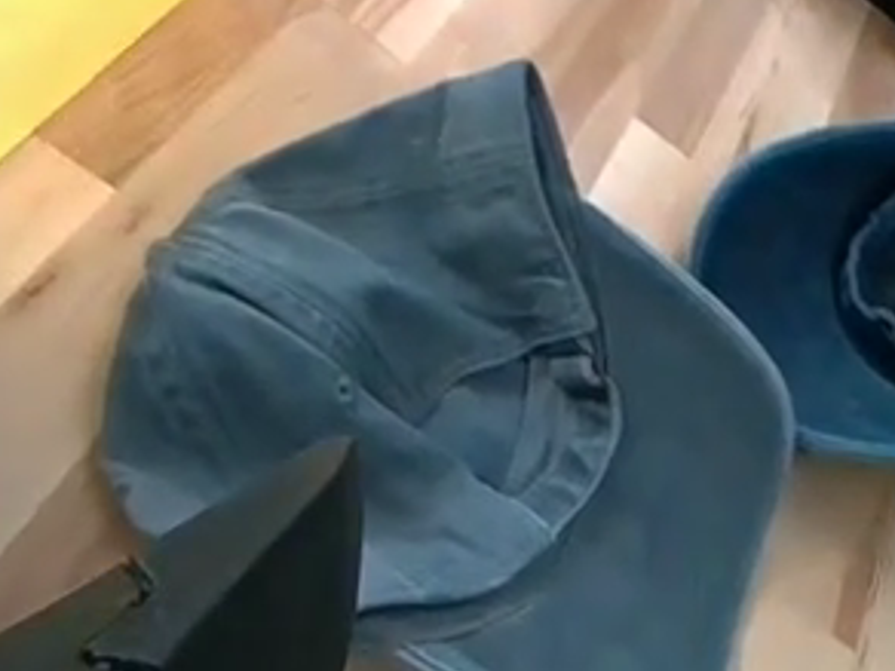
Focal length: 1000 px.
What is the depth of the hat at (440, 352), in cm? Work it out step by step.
Physical size: about 22.4 cm
Opposite edges: (189, 220), (766, 525)
Apparent size = sqrt((766 - 189)^2 + (525 - 220)^2) = 653 px
Distance from the camera = focal length * physical size / apparent size = 1000 * 22.4 / 653 = 34.3 cm
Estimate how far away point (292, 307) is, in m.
0.294
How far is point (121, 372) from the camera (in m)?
0.277
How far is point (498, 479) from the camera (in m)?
0.332
